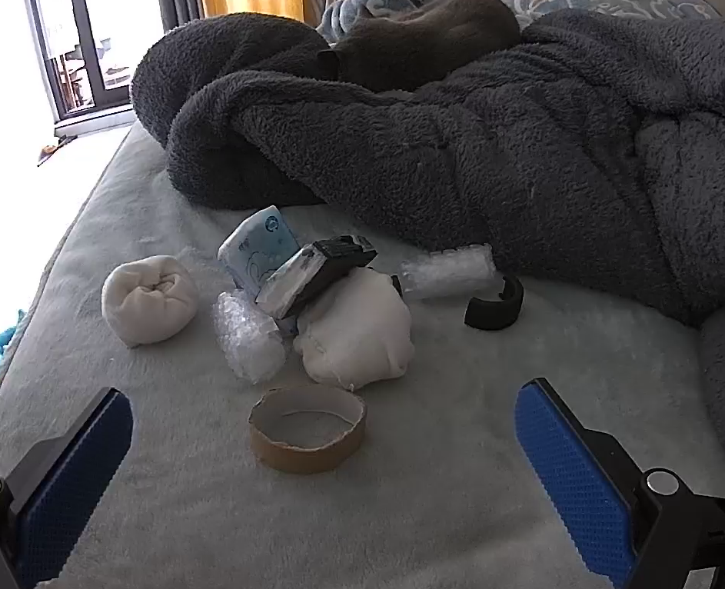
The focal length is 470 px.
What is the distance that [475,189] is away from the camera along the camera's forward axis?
33.9 centimetres

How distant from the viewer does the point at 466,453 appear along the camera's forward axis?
22.8 centimetres

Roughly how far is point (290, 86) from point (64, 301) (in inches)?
10.20

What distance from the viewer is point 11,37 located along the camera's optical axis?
4.702 feet

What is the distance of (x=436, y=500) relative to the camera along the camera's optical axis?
208 millimetres

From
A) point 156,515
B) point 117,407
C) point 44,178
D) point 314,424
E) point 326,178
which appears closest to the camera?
point 117,407

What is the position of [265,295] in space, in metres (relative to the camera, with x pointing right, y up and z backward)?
(-0.054, -0.001, -0.263)

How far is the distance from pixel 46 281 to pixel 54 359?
0.143 m

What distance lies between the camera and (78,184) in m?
1.499

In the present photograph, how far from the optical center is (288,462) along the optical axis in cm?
21.3

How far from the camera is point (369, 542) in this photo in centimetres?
19.1

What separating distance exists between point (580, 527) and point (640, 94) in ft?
1.254

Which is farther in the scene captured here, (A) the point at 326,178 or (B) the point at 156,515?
(A) the point at 326,178

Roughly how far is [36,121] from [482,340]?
2300 millimetres

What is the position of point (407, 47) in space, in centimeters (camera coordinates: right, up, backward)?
(5.2, 25.8, -44.9)

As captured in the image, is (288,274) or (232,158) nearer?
(288,274)

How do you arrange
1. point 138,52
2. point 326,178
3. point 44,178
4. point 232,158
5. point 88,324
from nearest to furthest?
point 88,324
point 326,178
point 232,158
point 44,178
point 138,52

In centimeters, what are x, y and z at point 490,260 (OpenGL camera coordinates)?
(8.9, 2.3, -32.0)

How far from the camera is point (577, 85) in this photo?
379mm

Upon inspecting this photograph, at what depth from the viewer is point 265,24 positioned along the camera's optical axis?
1.425 feet

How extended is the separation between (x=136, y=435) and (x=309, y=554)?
115 mm

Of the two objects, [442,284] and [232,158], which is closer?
[442,284]

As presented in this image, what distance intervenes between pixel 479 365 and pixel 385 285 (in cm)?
7.7
